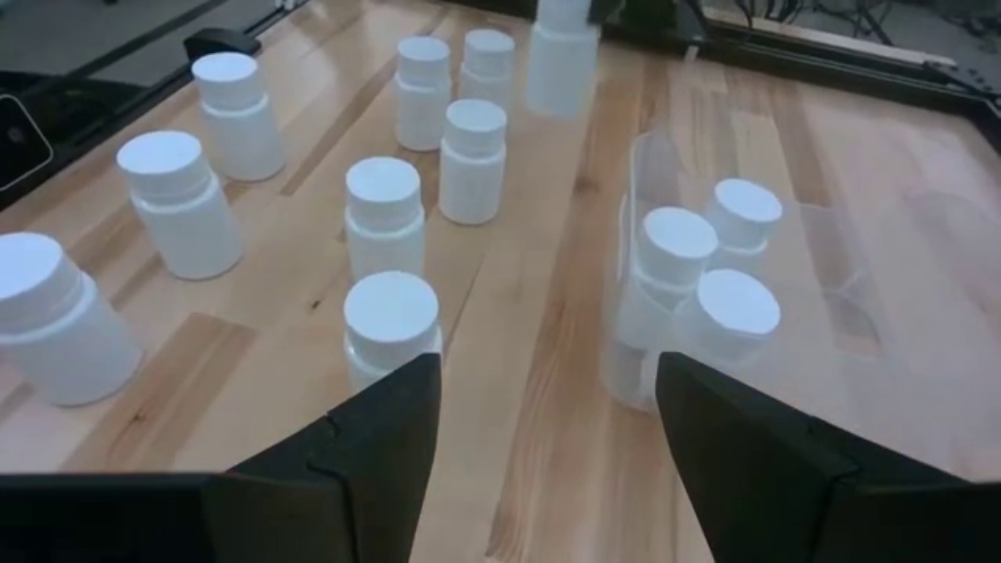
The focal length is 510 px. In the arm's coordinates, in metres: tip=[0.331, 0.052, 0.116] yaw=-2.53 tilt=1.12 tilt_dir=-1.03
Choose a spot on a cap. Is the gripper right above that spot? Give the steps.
Cap: at (391, 304)
Going straight down, the gripper lands at: (476, 553)
Gap right in the picture ≈ -0.043 m
Gap up in the picture ≈ 0.066 m
Picture right, in the arm's axes = (cos(yaw), sin(yaw)) = (cos(-2.53), sin(-2.53)) = (-0.819, -0.574)
Picture up, in the arm's axes = (-sin(yaw), cos(yaw)) = (0.574, -0.819)
Move = gap right × picture right + gap up × picture up = -0.043 × (-0.819, -0.574) + 0.066 × (0.574, -0.819) = (0.073, -0.029) m
Target = tip + move = (0.331, 0.052) + (0.073, -0.029) = (0.404, 0.023) m
Length of the move = √(0.073² + (-0.029)²) = 0.079 m
Lined up (within 0.02 m)? 0.079 ≥ 0.02, so no
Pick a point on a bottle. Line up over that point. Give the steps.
Bottle: at (179, 197)
Going straight down, the gripper lands at: (476, 553)
Gap right in the picture ≈ -0.153 m
Gap up in the picture ≈ 0.132 m
Picture right, in the arm's axes = (cos(yaw), sin(yaw)) = (cos(-2.53), sin(-2.53)) = (-0.819, -0.574)
Picture up, in the arm's axes = (-sin(yaw), cos(yaw)) = (0.574, -0.819)
Move = gap right × picture right + gap up × picture up = -0.153 × (-0.819, -0.574) + 0.132 × (0.574, -0.819) = (0.201, -0.020) m
Target = tip + move = (0.331, 0.052) + (0.201, -0.020) = (0.532, 0.032) m
Length of the move = √(0.201² + (-0.020)²) = 0.202 m
Lined up already (within 0.02 m)? 0.202 ≥ 0.02, so no
